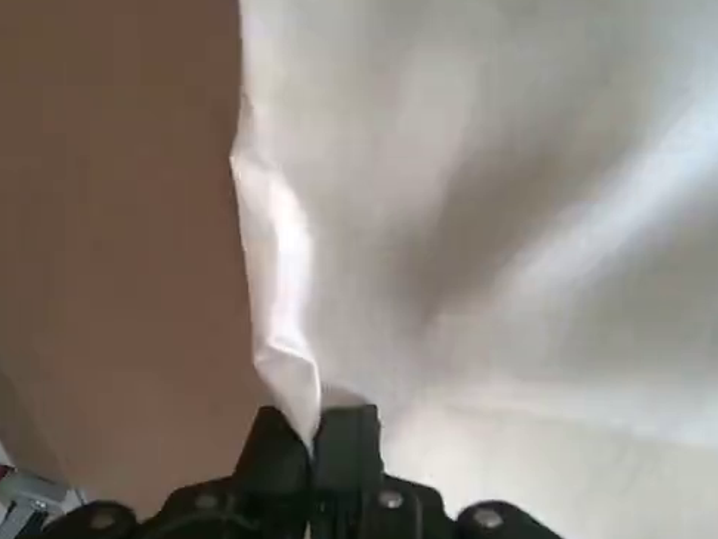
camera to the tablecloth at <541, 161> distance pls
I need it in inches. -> approximately 5.3 in
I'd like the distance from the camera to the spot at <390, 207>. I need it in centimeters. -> approximately 15.0 cm
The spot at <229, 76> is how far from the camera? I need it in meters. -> approximately 0.138 m
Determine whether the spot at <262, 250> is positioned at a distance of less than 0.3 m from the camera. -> yep
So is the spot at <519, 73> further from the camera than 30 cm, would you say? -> nope
